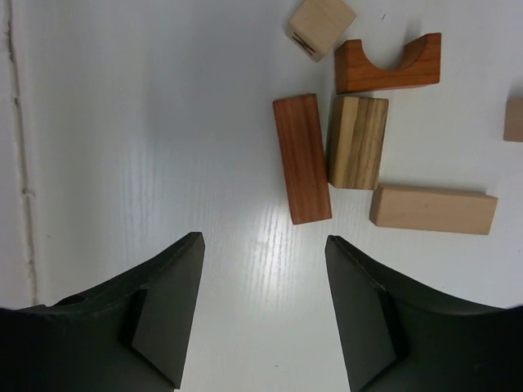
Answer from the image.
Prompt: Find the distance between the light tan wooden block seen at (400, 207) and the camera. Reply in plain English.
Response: The light tan wooden block seen at (400, 207) lies at roughly 9.2 inches from the camera.

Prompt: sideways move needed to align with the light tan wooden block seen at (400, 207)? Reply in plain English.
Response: The off-center distance of the light tan wooden block seen at (400, 207) from the gripper centerline is 4.0 inches right.

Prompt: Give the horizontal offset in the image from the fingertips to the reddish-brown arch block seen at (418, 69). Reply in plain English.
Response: For the fingers to line up with the reddish-brown arch block seen at (418, 69), the hand should shift 3.9 inches right.

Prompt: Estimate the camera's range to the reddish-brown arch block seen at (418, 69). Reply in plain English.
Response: The reddish-brown arch block seen at (418, 69) sits 7.8 inches from the camera.

